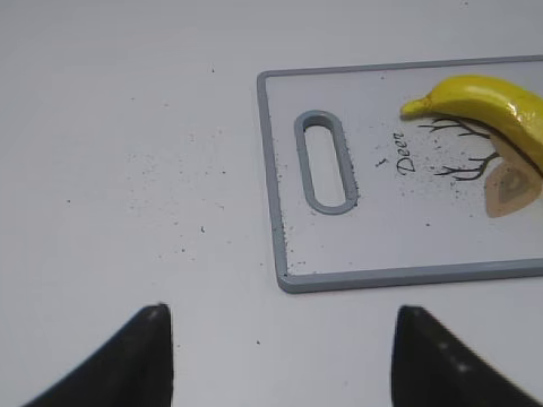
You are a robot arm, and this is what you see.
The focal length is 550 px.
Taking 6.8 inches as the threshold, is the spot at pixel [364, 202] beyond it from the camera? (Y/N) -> Y
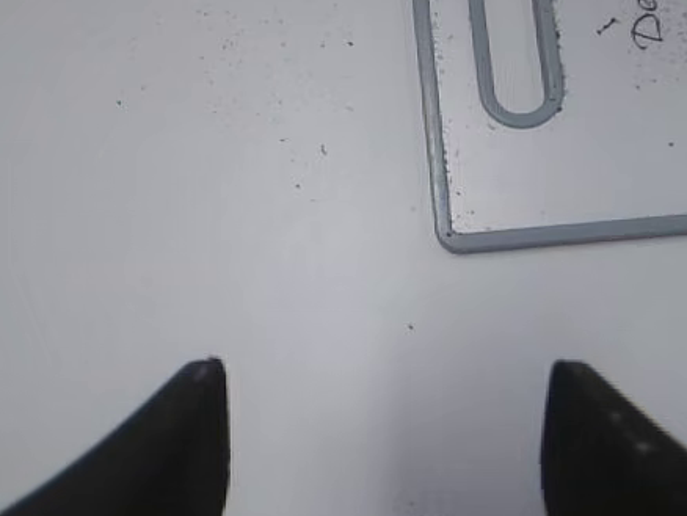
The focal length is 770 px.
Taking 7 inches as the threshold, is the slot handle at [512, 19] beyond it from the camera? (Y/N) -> Y
